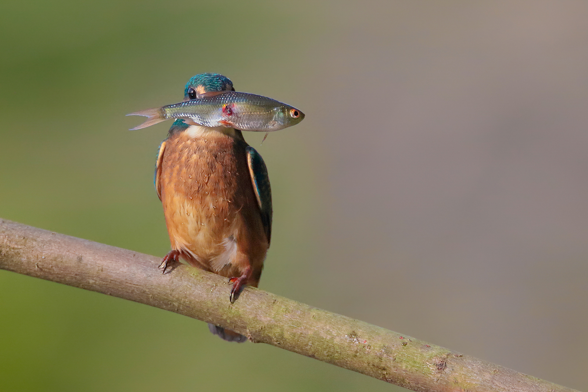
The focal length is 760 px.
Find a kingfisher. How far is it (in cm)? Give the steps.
Pixel: (213, 198)
Opposite edges: (194, 76), (239, 341)
Apparent size = √((239 - 194)² + (341 - 76)²) = 269 px
True size ≈ 13.5 cm
Distance = focal length · true size / apparent size = 760 · 13.5 / 269 = 38.1 cm
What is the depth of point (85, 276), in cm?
32.1
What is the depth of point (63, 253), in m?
0.321
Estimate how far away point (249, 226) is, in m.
0.384
